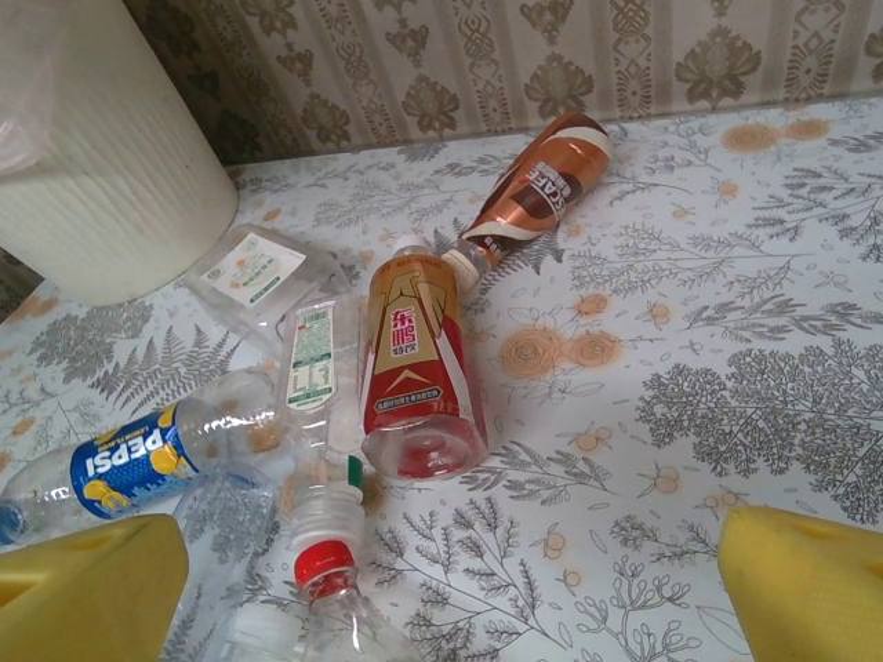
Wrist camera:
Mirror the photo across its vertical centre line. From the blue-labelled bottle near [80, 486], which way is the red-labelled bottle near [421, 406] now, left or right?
Left
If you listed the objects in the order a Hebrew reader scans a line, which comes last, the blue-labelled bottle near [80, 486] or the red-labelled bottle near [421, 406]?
The blue-labelled bottle
